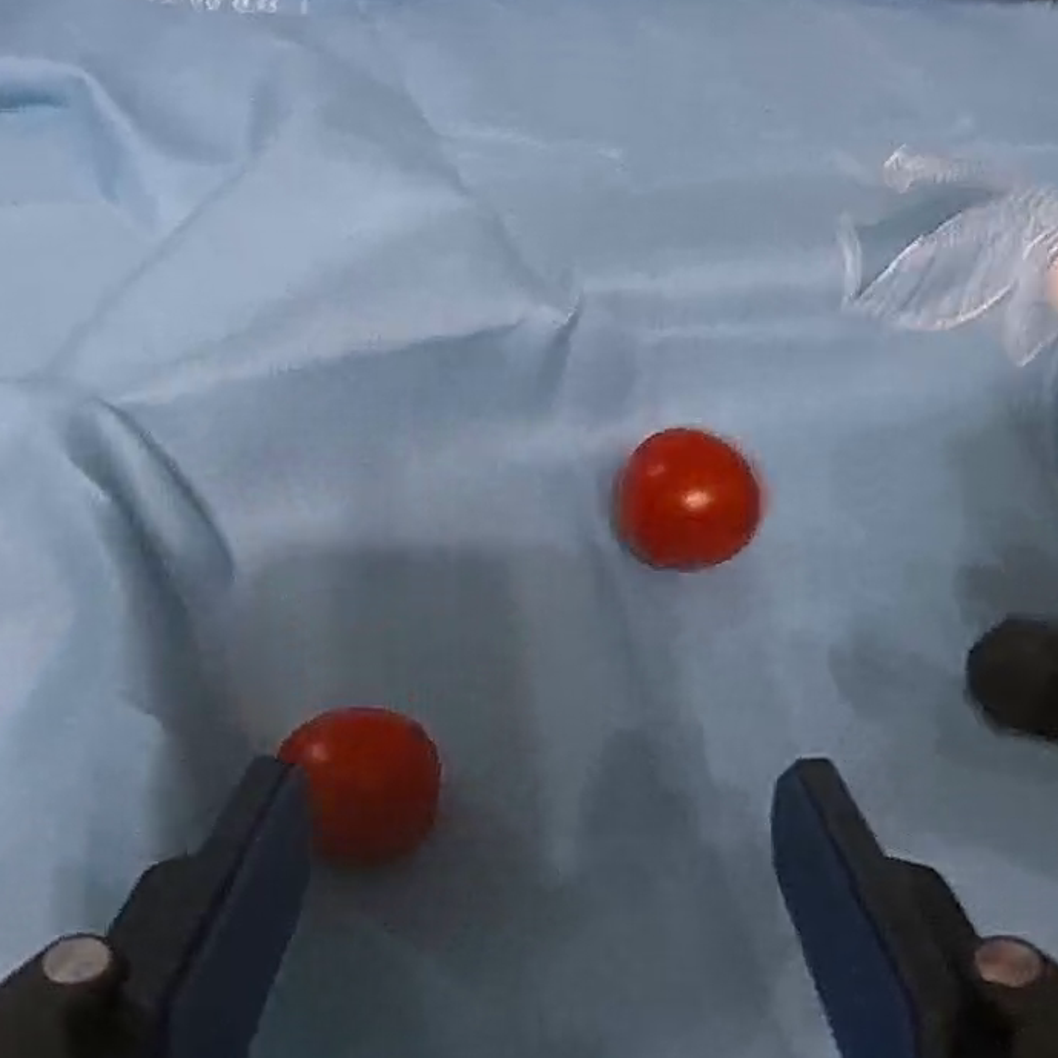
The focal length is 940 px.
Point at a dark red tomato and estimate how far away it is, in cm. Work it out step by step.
Location: (372, 765)
Edge pixels: (341, 709), (400, 857)
Apparent span = √((400 − 341)² + (857 − 709)²) = 159 px
Physical span ≈ 2.8 cm
Depth = focal length × physical span / apparent span = 940 × 2.8 / 159 = 16.6 cm
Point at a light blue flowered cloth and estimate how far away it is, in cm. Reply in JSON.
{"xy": [175, 217], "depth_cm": 24.2}
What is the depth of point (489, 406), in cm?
21.3
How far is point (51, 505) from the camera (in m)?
0.16
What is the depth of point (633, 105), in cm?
32.7
